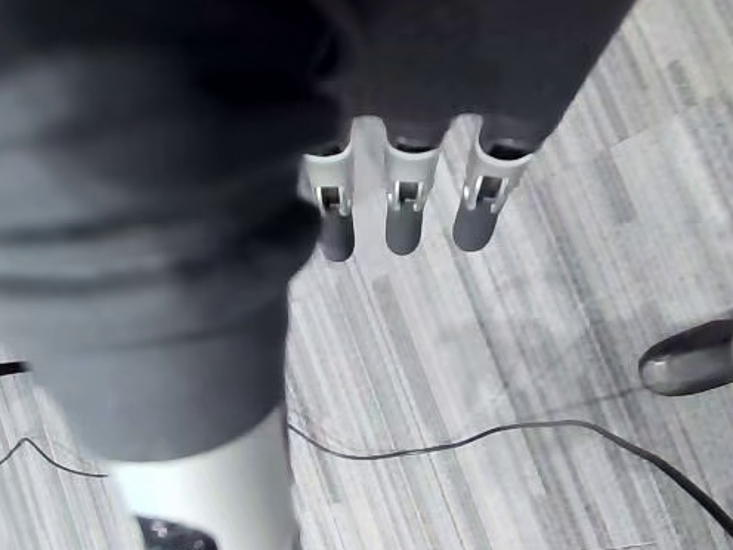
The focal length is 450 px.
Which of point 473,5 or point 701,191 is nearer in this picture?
point 473,5

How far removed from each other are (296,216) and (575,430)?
61.5 cm

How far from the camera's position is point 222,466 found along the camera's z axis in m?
0.06

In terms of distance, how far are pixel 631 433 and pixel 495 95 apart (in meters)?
0.61

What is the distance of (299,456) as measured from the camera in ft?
2.44

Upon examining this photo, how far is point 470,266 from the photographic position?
2.104ft

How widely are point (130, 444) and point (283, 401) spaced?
2.2 centimetres

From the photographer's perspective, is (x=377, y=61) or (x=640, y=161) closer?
(x=377, y=61)

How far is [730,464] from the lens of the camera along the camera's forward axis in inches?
19.74

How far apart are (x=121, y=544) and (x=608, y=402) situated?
1.05 meters

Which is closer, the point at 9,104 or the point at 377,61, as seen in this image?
the point at 9,104

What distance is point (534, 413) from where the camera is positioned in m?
0.59

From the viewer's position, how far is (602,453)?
550 millimetres

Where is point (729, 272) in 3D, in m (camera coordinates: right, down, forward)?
(0.430, -0.003, 0.520)

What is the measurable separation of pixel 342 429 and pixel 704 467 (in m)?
0.49

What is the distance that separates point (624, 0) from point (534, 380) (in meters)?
0.59

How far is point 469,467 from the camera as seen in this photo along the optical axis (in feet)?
2.03

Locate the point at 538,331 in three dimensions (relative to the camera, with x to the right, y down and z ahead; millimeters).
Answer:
(234, 77, 601)

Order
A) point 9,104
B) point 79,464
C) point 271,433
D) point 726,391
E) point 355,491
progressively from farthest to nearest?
point 79,464 > point 355,491 > point 726,391 > point 271,433 > point 9,104

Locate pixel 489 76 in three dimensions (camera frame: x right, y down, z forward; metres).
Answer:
(0.021, -0.033, 0.077)

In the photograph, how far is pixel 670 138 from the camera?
1.820 ft

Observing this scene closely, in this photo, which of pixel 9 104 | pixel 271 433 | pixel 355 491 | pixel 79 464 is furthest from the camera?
pixel 79 464

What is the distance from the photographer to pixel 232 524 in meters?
0.07
